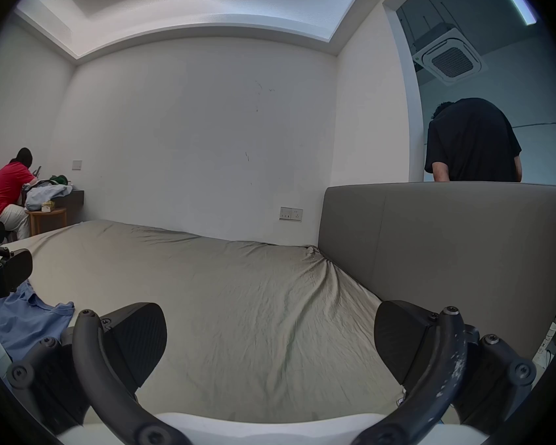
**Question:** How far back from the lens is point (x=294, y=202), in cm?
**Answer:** 145.4 centimetres

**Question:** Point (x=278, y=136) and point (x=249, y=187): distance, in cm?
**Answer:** 46.4 centimetres

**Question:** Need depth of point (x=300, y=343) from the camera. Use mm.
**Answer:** 445 millimetres

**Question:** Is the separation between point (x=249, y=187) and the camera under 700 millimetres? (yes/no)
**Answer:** no

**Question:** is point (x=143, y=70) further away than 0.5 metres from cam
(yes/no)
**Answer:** yes

